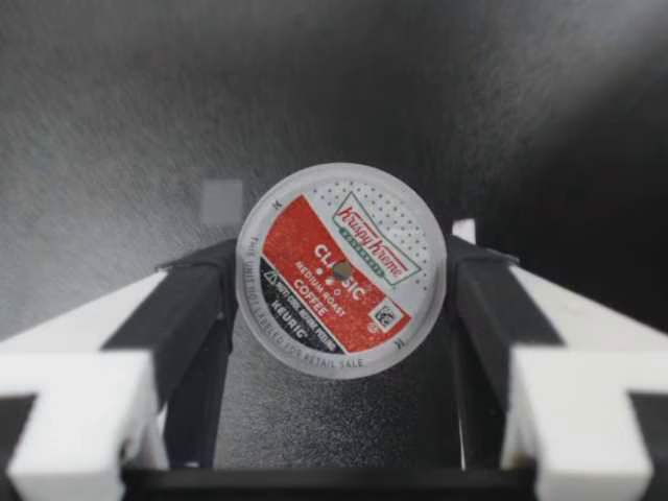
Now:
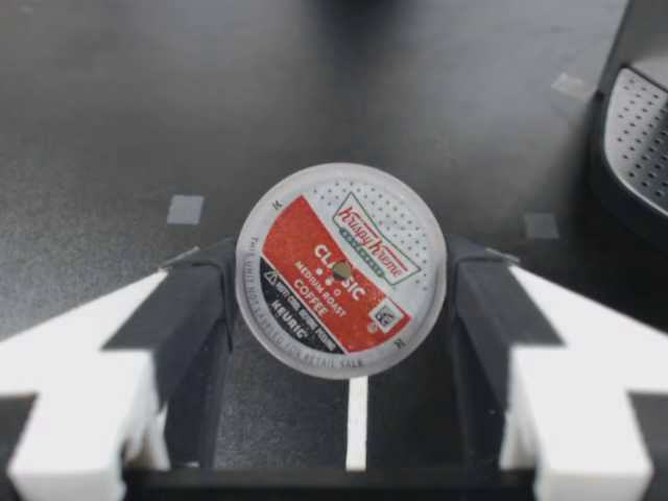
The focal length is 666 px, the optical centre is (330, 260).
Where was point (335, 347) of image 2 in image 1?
moved
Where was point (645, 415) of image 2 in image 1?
on the gripper
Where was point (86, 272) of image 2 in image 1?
hidden
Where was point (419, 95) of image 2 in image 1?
out of view
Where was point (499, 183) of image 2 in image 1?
[663, 125]
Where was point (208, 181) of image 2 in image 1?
[245, 154]
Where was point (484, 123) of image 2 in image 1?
[637, 22]
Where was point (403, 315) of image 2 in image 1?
moved
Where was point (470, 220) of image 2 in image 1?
[621, 192]
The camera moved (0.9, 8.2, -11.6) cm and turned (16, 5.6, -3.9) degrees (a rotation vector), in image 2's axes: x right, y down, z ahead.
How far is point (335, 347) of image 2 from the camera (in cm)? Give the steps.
Same point in image 1: it moved, so can't triangulate
Depth ≈ 12.0 cm
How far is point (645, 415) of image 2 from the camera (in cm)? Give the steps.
Same point in image 1: it moves with the camera, so can't triangulate
Depth ≈ 6.1 cm
